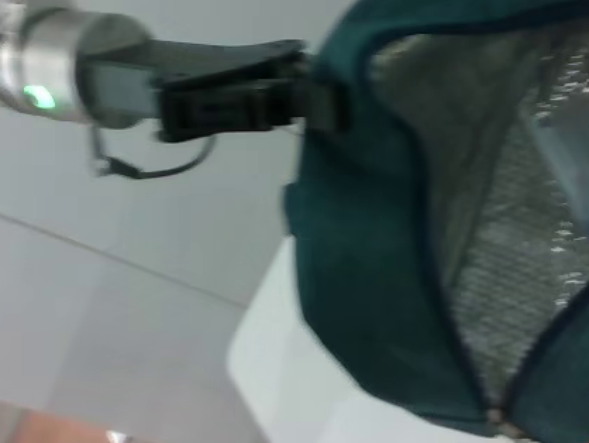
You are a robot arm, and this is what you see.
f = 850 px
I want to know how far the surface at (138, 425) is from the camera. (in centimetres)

About 155.3cm.

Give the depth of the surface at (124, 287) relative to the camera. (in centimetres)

About 142.5cm.

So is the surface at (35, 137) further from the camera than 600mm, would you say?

Yes.

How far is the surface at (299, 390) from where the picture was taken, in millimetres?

About 737mm.

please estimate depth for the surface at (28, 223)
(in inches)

About 53.0in.

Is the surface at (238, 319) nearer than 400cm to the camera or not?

Yes.

